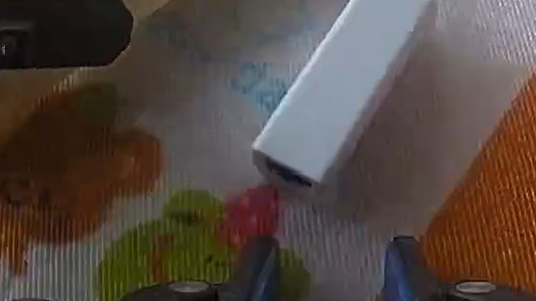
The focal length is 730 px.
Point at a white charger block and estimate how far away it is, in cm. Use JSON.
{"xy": [332, 98], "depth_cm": 17.7}
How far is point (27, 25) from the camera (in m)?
0.157
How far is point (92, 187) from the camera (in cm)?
18.6
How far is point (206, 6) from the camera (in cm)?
21.4
